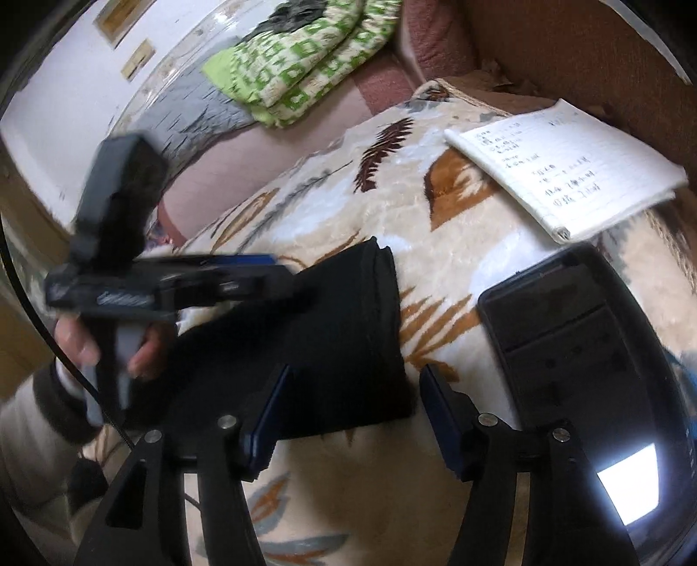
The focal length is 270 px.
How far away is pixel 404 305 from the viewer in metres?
0.152

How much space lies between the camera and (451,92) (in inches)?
12.60

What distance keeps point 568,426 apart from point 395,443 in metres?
0.077

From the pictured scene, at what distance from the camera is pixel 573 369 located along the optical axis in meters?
0.080

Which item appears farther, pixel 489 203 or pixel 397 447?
pixel 489 203

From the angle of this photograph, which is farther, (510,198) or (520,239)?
(510,198)

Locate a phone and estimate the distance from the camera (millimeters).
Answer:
(566,348), 86 millimeters

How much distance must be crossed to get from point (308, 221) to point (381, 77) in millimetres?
409

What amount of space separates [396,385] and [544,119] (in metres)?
0.292

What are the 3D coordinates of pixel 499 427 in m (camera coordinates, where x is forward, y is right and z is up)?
(0.068, 0.045, -0.040)

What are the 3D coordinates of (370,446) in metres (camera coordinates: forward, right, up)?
(0.115, 0.007, -0.070)

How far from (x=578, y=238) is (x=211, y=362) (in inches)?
10.73

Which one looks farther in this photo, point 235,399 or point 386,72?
point 386,72

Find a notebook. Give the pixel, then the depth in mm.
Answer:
[566, 166], 133 mm

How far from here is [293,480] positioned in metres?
0.121

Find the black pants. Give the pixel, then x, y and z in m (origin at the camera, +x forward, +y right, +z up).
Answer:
[349,331], at (0.146, -0.003, -0.017)

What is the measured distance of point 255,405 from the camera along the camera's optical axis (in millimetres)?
85

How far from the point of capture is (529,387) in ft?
0.288

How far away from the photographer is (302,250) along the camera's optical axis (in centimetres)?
23.7

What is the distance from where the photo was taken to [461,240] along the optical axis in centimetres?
15.7
